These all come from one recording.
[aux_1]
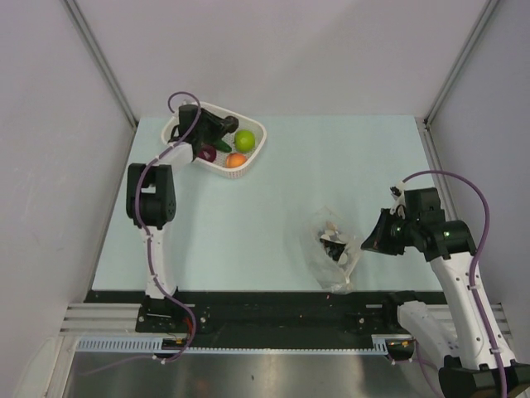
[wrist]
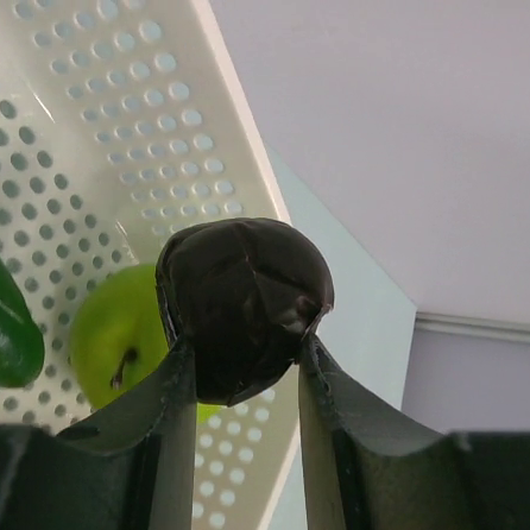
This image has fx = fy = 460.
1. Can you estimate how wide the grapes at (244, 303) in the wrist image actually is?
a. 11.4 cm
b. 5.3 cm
b. 5.3 cm
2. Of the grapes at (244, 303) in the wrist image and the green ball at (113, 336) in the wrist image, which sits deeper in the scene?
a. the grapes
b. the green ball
b. the green ball
